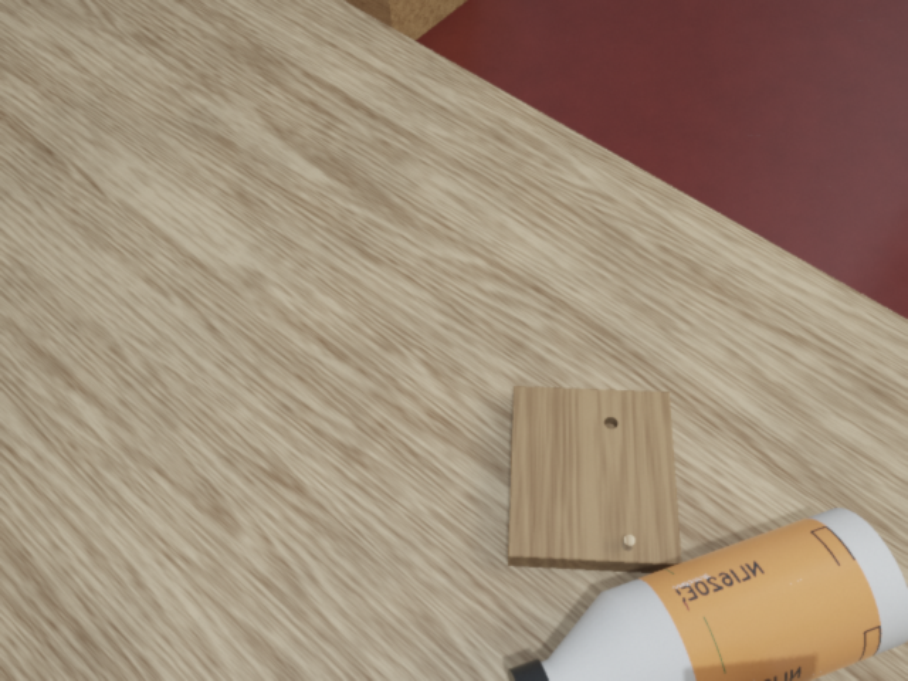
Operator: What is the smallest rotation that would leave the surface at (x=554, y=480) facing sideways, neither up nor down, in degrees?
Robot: 90
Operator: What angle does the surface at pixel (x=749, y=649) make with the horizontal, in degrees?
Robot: 31
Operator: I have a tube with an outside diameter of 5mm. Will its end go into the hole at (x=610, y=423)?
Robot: yes
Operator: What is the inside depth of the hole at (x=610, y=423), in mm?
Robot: 7
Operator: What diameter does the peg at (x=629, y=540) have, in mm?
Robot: 5
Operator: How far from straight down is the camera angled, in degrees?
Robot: 33
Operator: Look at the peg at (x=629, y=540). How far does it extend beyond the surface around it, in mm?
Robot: 7
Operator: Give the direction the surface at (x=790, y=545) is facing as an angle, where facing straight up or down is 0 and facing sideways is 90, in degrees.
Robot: 33
